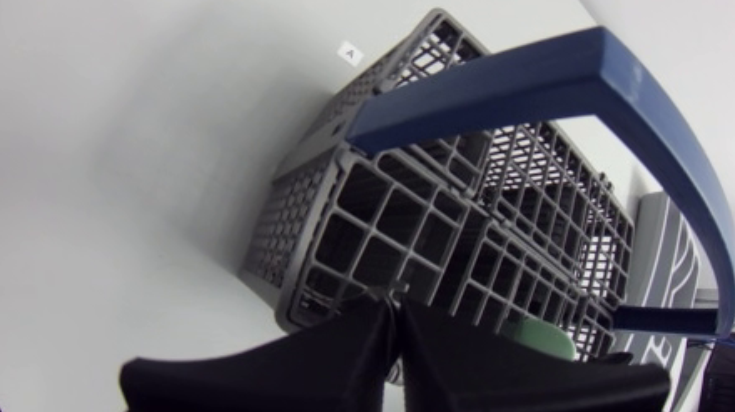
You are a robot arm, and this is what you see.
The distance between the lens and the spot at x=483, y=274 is 16.3 cm.
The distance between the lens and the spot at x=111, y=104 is 18.7 cm.
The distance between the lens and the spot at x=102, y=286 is 18.0 cm.
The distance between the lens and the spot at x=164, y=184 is 20.3 cm.
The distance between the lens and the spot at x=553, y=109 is 7.7 cm.
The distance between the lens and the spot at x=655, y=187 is 53.4 cm.
